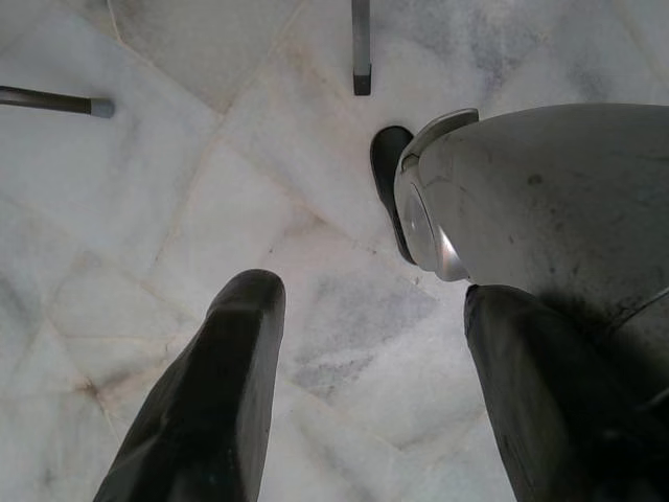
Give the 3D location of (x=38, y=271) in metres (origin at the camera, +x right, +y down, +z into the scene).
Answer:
(-0.480, 0.031, 0.676)

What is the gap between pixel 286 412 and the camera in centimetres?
70.8

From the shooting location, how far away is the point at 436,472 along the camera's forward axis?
0.722m

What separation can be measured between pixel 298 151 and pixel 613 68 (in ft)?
1.420

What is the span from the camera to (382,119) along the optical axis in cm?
58.4

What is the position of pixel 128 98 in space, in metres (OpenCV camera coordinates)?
(-0.297, -0.216, 0.597)

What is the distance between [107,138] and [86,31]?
0.141m

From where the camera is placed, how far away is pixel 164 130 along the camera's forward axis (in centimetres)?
60.6

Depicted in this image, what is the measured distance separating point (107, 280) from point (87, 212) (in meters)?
0.110

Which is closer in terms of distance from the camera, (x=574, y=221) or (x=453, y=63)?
(x=574, y=221)

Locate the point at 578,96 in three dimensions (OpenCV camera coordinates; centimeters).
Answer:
(32.2, -20.9, 57.0)

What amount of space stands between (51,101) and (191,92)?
0.177 m

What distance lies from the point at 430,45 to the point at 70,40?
1.598 ft

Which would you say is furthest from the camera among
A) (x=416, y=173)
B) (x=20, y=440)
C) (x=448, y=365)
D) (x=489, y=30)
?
(x=20, y=440)

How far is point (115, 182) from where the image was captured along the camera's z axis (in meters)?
0.631

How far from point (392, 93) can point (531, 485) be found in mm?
568

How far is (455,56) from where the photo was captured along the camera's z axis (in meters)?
0.561

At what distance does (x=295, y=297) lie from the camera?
65.8 cm

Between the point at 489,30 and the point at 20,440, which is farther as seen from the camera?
the point at 20,440

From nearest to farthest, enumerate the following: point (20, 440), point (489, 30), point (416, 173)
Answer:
1. point (416, 173)
2. point (489, 30)
3. point (20, 440)

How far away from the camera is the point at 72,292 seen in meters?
0.683

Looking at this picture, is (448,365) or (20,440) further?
(20,440)

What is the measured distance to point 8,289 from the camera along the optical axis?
687 millimetres
